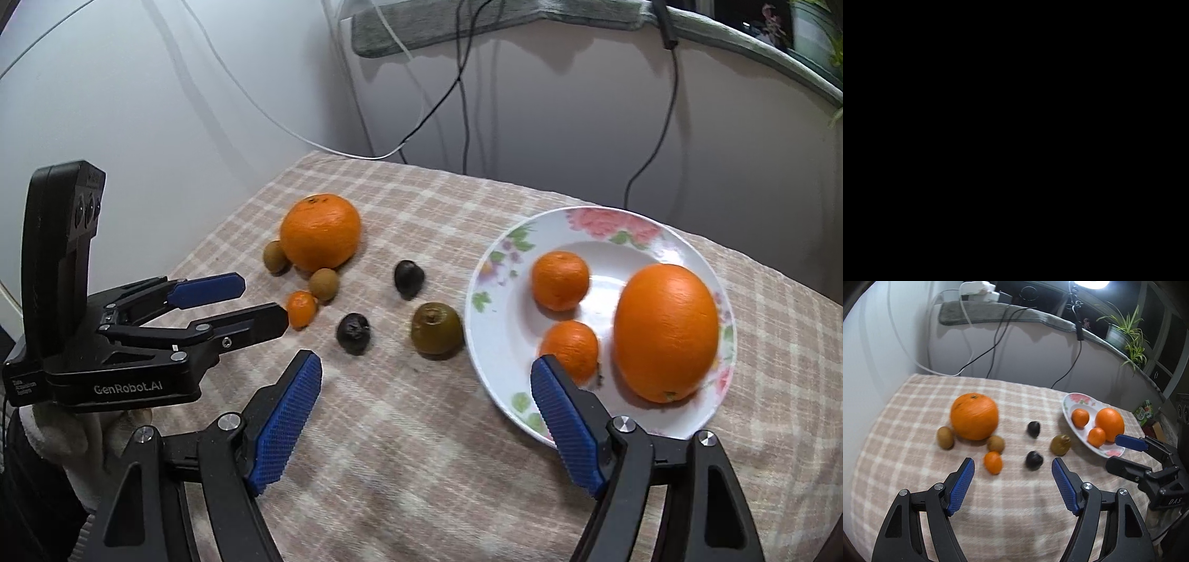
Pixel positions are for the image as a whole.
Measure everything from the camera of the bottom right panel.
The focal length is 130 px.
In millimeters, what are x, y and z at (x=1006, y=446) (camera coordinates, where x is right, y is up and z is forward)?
(-11, -33, 199)

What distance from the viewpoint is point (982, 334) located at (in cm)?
33.7

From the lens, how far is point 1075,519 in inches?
5.32

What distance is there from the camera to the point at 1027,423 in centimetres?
23.9

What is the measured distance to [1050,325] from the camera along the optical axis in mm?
312

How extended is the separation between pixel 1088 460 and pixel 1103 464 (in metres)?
0.043

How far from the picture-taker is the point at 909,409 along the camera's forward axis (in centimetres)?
19.8

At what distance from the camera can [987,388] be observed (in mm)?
277

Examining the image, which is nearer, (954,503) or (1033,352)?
(954,503)

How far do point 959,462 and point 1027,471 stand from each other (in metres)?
0.095

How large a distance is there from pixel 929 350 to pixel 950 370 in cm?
11.7

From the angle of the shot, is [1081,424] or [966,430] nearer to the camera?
[966,430]

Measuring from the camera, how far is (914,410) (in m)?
0.198

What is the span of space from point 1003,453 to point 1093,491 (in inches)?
5.52

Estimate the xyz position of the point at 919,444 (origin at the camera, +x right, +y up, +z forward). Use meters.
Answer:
(-0.140, -0.029, 0.163)

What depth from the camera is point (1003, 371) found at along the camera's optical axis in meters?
0.452

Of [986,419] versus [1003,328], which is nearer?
[986,419]

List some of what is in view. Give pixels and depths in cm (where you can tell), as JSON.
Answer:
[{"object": "green carton", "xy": [1144, 413]}, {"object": "greenish fruit", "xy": [1060, 445], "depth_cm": 19.5}, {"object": "dark fruit", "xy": [1034, 460], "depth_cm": 17.4}, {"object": "checked cloth", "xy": [1015, 508], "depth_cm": 14.0}, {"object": "brown fruit", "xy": [996, 444], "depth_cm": 17.6}, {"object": "small mandarin", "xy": [993, 462], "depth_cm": 16.0}]
